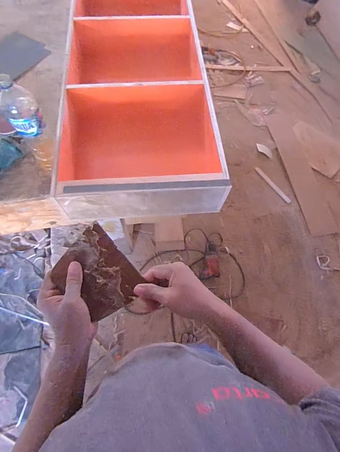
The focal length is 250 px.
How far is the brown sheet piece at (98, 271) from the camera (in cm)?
42.3
